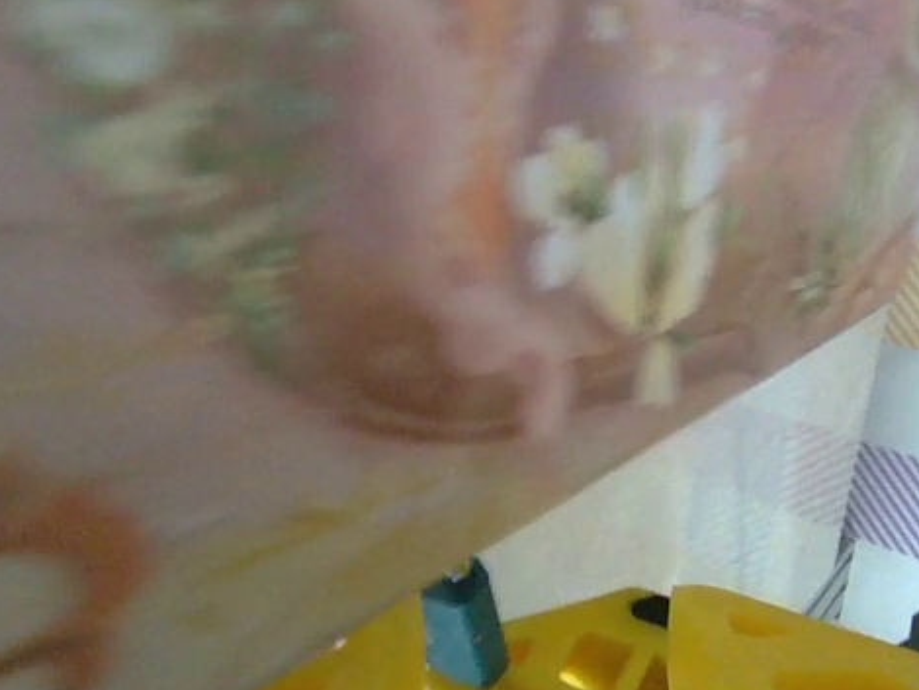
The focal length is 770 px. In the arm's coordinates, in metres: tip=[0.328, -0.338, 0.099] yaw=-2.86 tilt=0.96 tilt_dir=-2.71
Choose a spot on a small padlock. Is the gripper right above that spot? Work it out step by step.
Small padlock: pixel (466, 651)
Going straight down, the gripper lands at: (185, 455)
Offset right in the image ≈ 0.012 m
Offset up in the image ≈ -0.023 m
Image right, in the arm's axes = (cos(yaw), sin(yaw)) = (cos(-2.86), sin(-2.86)) = (-0.961, -0.278)
Image up, in the arm's axes = (-sin(yaw), cos(yaw)) = (0.278, -0.961)
Move = offset right * image right + offset up * image up = 0.012 * (-0.961, -0.278) + (-0.023) * (0.278, -0.961) = (-0.018, 0.019) m
Target = tip + move = (0.328, -0.338) + (-0.018, 0.019) = (0.310, -0.319) m
Length of the move = sqrt((-0.018)^2 + 0.019^2) = 0.026 m
Lined up (within 0.02 m)? 0.026 >= 0.02, so no
